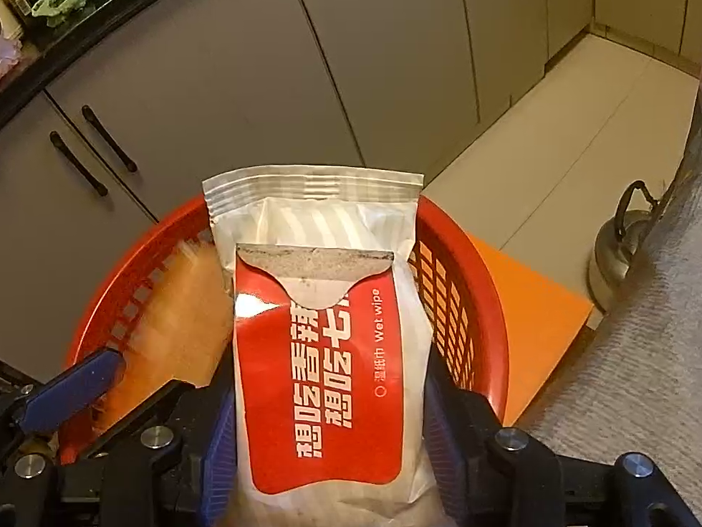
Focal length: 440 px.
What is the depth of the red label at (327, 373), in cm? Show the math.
True size ≈ 3.9 cm
Opposite edges: (240, 376), (402, 371)
Apparent size = √((402 − 240)² + (376 − 371)²) = 162 px
Depth = focal length × true size ÷ apparent size = 440 × 3.9 ÷ 162 = 10.6 cm
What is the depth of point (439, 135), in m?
1.044
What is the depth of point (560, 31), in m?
1.156
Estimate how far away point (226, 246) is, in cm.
11.8
